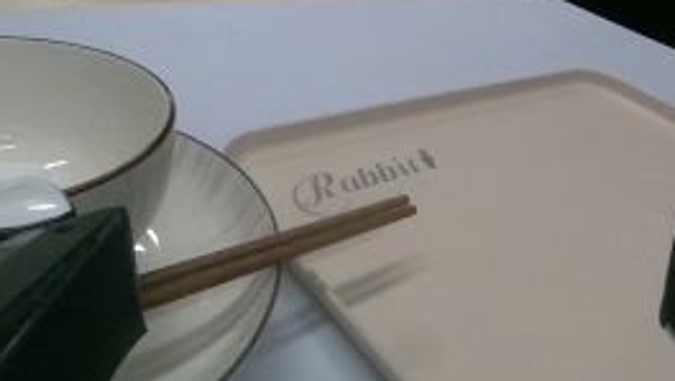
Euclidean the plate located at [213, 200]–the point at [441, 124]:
7.3 in
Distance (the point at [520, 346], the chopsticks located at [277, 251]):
4.3 in
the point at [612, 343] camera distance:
9.2 in
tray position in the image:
[517, 267]
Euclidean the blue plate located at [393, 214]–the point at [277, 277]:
Not in the image
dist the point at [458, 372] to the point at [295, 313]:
2.6 in
